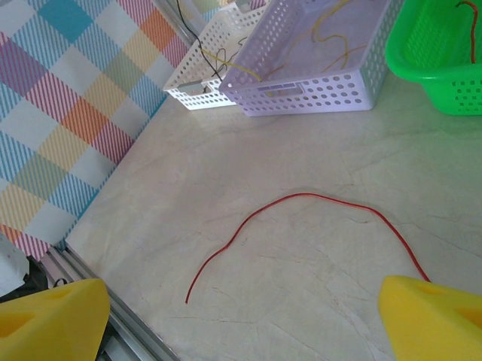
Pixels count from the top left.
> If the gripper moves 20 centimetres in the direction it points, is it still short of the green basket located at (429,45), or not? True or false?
true
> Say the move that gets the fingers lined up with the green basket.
Adjust 22.5 centimetres right and 6.4 centimetres up.
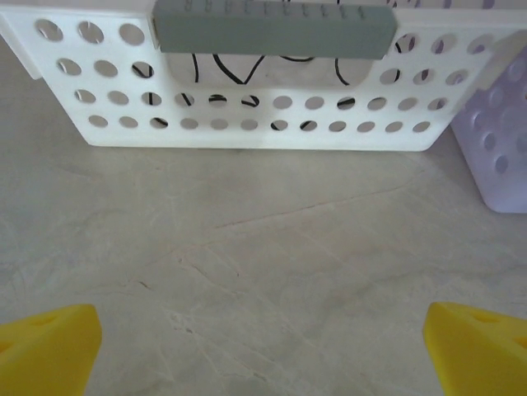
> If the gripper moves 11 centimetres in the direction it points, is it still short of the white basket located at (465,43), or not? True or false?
false
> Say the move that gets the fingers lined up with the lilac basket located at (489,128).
Adjust 11.0 centimetres right and 3.5 centimetres up.
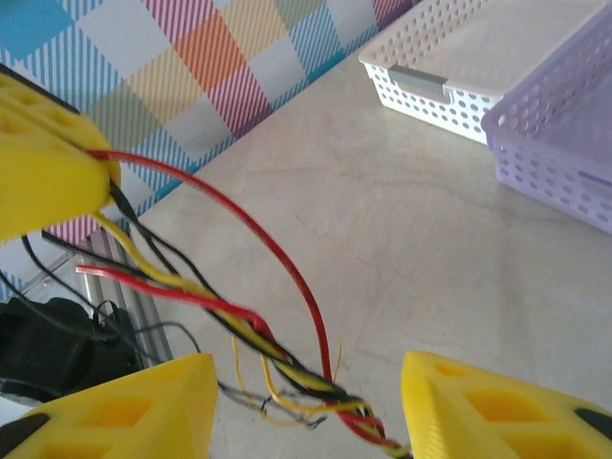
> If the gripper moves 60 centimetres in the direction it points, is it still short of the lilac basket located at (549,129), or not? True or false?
false
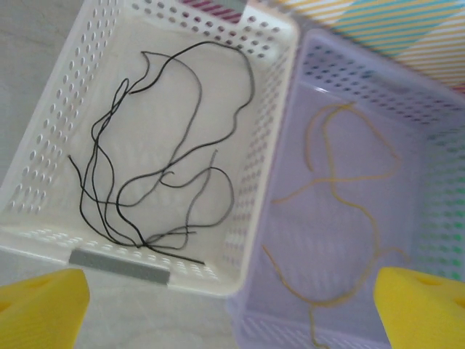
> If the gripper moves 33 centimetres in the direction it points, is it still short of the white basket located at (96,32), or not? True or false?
false
